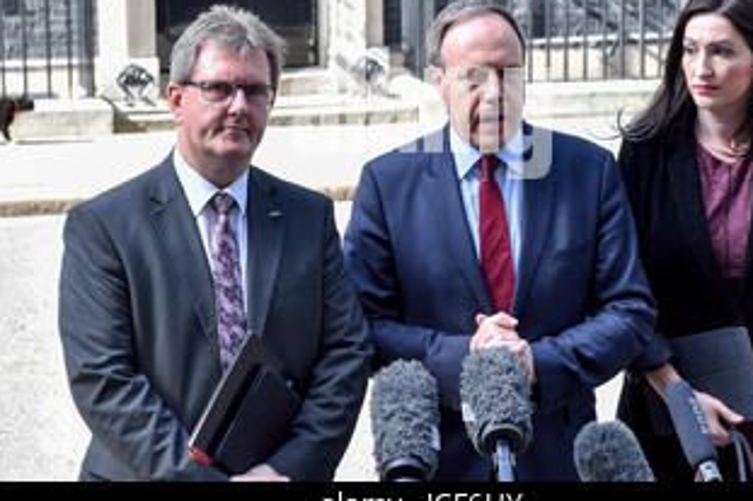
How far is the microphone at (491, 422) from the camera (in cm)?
271.0
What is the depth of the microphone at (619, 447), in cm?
254.3
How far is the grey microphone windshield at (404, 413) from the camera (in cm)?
265.2
